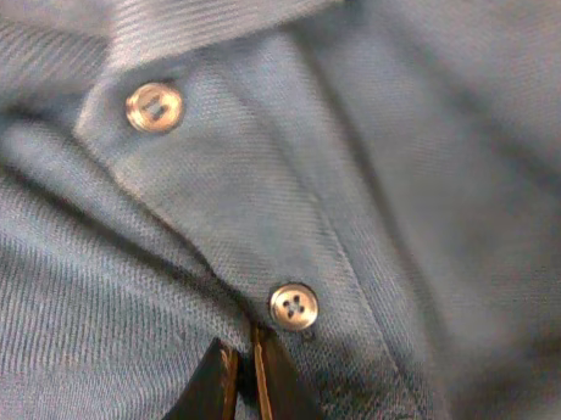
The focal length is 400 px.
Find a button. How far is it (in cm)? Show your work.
Pixel: (293, 304)
Opposite edges: (270, 308), (317, 308)
Size in pixels = 317 − 270 = 47 px
Physical size ≈ 1.2 cm
Depth = focal length × physical size / size in pixels = 400 × 1.2 / 47 = 10.2 cm
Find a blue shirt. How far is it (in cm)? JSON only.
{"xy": [232, 190], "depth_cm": 10.6}
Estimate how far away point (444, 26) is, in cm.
12.3
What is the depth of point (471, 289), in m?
0.12
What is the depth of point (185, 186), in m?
0.10
